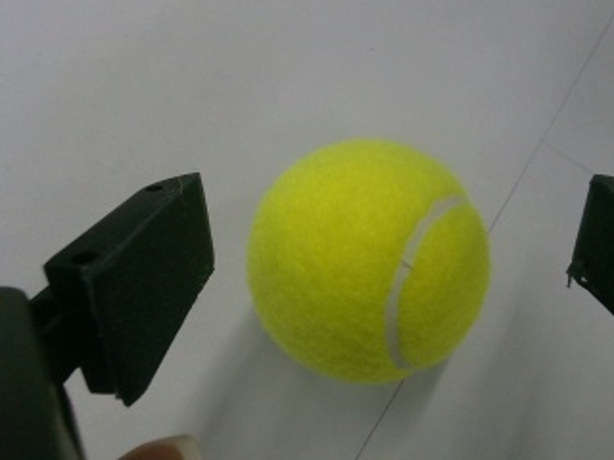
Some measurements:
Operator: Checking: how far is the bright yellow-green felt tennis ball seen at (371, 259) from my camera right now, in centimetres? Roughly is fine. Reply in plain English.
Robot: In this image, the depth of the bright yellow-green felt tennis ball seen at (371, 259) is roughly 9 centimetres.
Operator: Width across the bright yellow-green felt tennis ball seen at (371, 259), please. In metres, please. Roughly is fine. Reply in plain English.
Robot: Measured across, the bright yellow-green felt tennis ball seen at (371, 259) comes to 0.06 metres.
